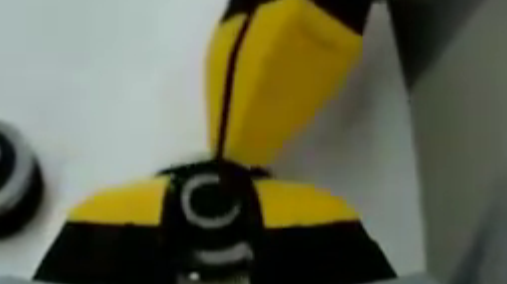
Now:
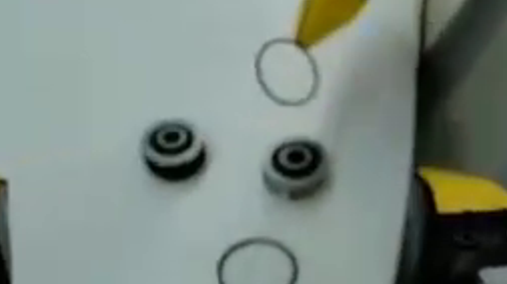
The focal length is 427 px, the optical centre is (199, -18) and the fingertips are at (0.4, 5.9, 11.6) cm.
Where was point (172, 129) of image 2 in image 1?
out of view
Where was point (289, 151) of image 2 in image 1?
[195, 185]
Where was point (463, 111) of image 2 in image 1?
[463, 66]
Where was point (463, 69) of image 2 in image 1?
[459, 21]
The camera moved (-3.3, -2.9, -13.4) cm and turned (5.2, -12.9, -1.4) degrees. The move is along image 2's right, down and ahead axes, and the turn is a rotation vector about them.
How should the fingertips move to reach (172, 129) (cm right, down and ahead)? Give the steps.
Same point in image 1: out of view, so can't triangulate
Depth by eye ≈ 27.5 cm
Right of the camera ≈ -1.8 cm
Down from the camera ≈ 9.9 cm
From the fingertips = (right, down, depth) - fingertips = (-1.8, 9.9, 27.5) - (0.4, 5.9, 11.6) = (-2.2, 4.0, 15.9) cm
Between the fingers? no
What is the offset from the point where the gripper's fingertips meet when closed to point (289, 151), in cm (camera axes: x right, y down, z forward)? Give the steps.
Same point in image 1: (195, 185)
Lens distortion: large, but it has little effect on this depth
Corrected for the turn = (195, 185) rotated by (-5.2, 12.9, 1.4) degrees = (289, 241)
Shift in y = 241 - 151 = 90 px
Pixels from centre = 241 - (-18) = 259 px
Depth = (focal length × move down - pixels from centre × move ahead) / shift = (427 × (-2.9) - 259 × (-13.4)) / 90 = (-1238.3 - (-3470.6)) / 90 = 2232.3 / 90 = 24.8 cm
Right of the camera ≈ 5.6 cm
Down from the camera ≈ 10.5 cm
From the fingertips = (right, down, depth) - fingertips = (5.6, 10.5, 24.8) - (0.4, 5.9, 11.6) = (5.2, 4.6, 13.2) cm
Between the fingers? no
